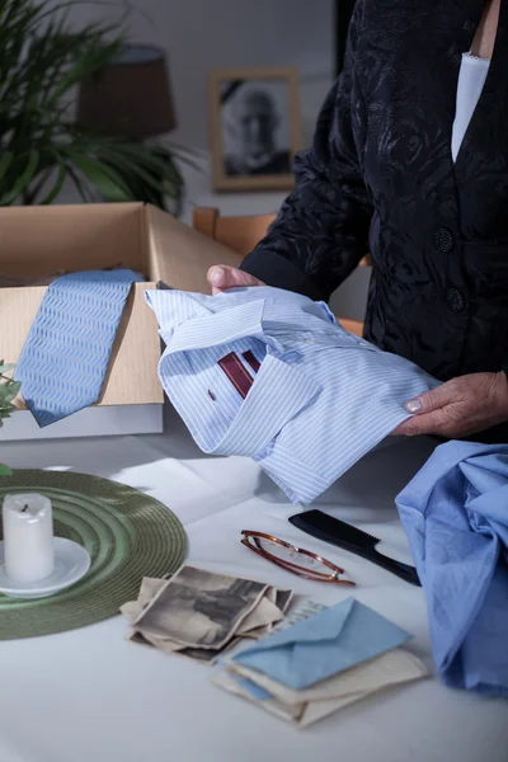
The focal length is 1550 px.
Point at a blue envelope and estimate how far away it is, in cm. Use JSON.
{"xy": [324, 645], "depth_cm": 136.7}
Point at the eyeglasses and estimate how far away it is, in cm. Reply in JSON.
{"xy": [292, 555], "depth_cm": 155.2}
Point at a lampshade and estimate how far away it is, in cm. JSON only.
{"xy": [128, 95], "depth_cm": 399.4}
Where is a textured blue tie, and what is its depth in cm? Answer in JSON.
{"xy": [73, 342], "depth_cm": 182.0}
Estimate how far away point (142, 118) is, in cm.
405.4
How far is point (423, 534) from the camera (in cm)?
147.9
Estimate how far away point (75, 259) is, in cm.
223.3
